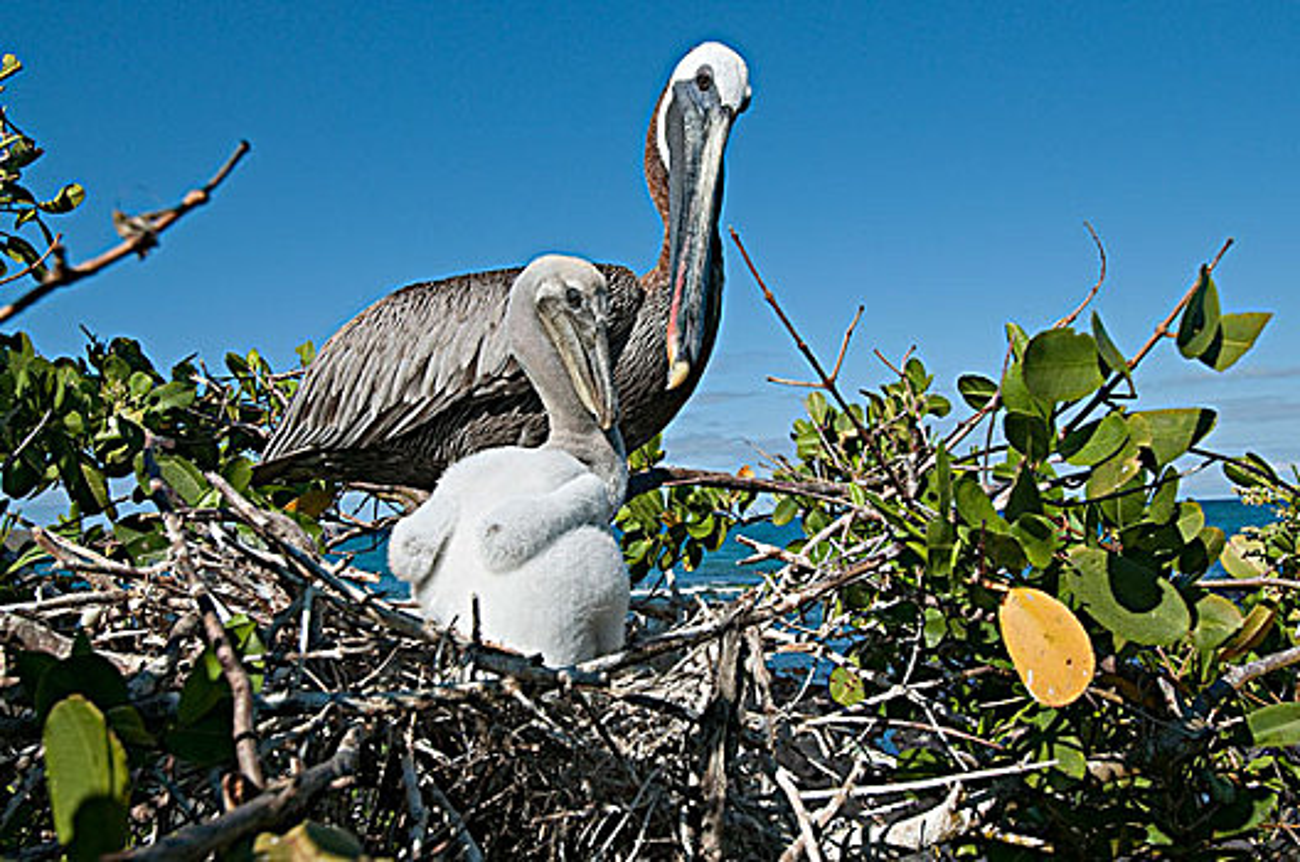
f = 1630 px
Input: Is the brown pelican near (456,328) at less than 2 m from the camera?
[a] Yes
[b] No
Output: [a] Yes
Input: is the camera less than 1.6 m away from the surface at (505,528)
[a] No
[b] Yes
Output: [b] Yes
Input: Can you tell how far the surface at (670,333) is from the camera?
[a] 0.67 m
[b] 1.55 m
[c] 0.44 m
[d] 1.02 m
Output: [b] 1.55 m
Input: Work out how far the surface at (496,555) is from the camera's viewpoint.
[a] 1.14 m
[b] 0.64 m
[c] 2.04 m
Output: [a] 1.14 m
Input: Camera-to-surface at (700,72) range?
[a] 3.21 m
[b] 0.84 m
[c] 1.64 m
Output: [c] 1.64 m
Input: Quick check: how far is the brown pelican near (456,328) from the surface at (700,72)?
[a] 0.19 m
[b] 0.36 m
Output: [b] 0.36 m
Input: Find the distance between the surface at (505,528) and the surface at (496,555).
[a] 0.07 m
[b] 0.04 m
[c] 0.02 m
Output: [c] 0.02 m
